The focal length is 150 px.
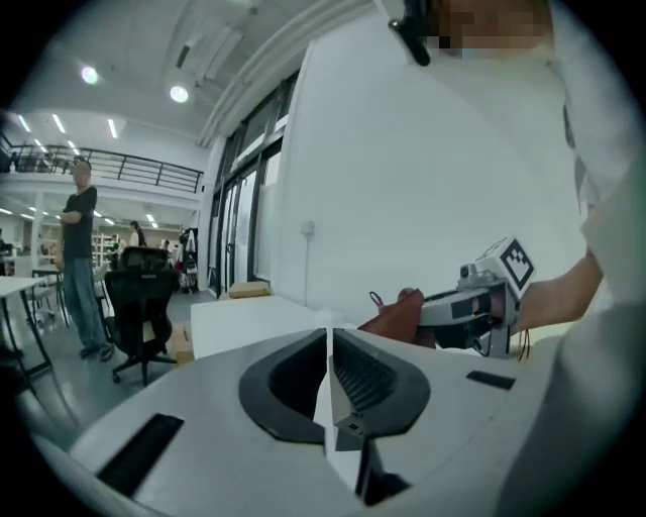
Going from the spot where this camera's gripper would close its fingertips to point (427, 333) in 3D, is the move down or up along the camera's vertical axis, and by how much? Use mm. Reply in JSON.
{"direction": "down", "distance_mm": 40}

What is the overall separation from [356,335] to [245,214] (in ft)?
9.042

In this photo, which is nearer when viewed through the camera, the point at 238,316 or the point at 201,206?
the point at 238,316

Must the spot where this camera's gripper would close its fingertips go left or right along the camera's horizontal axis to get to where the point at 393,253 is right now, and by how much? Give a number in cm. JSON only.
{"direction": "right", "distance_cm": 30.3}

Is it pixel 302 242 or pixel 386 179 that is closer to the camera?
pixel 386 179

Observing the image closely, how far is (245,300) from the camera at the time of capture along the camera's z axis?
1.005m

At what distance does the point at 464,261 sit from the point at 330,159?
951 millimetres

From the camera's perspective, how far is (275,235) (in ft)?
3.915

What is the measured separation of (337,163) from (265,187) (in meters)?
1.601

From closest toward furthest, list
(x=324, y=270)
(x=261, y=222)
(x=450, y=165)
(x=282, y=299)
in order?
(x=450, y=165) → (x=324, y=270) → (x=282, y=299) → (x=261, y=222)

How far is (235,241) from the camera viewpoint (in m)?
2.559

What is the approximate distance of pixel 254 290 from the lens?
3.649 feet

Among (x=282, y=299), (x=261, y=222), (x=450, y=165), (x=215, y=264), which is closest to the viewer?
(x=450, y=165)

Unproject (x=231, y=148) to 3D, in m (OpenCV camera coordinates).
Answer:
(-2.638, -3.044, 3.352)

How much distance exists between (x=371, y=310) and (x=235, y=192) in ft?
10.442

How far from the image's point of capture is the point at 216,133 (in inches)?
134.89

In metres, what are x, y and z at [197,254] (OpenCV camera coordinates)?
(-3.439, -0.054, 3.386)

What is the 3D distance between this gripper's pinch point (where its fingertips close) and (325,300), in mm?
805

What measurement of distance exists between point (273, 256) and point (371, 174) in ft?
3.037

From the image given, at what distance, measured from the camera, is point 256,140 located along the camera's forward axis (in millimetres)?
2492

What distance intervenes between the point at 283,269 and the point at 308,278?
0.268 meters

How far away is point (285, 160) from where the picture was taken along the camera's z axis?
120.3 cm

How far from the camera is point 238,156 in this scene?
2.930 meters

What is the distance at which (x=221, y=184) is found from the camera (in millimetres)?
3231

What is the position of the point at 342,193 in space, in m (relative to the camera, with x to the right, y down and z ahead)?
(0.100, -0.372, 0.848)

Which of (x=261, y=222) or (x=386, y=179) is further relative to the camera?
(x=261, y=222)

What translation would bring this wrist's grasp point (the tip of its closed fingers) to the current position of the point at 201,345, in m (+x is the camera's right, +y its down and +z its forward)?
(-0.443, 0.259, 0.291)
